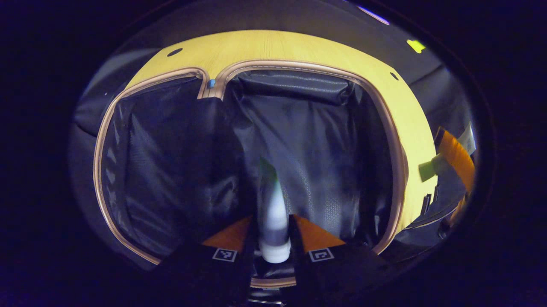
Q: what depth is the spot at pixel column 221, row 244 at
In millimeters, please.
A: 70
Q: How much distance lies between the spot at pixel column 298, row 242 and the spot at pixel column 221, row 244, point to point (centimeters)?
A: 5.4
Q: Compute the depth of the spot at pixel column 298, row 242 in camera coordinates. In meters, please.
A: 0.076
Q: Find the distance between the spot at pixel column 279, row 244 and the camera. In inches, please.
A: 3.2
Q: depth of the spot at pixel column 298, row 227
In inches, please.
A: 3.9
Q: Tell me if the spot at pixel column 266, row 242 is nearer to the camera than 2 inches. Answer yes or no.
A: No.
